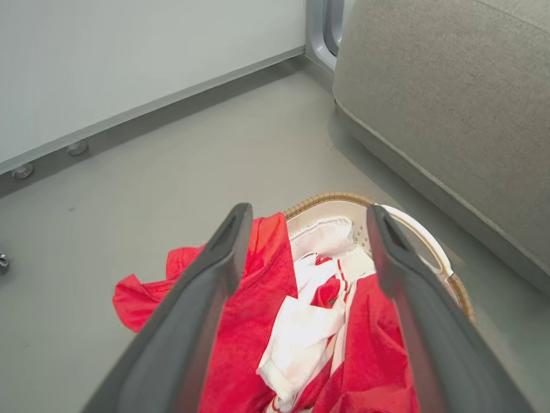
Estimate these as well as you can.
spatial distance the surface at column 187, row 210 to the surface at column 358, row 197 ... 0.33 metres
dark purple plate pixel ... Not in view
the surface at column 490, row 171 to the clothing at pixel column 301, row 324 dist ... 0.30 metres
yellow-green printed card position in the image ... Not in frame
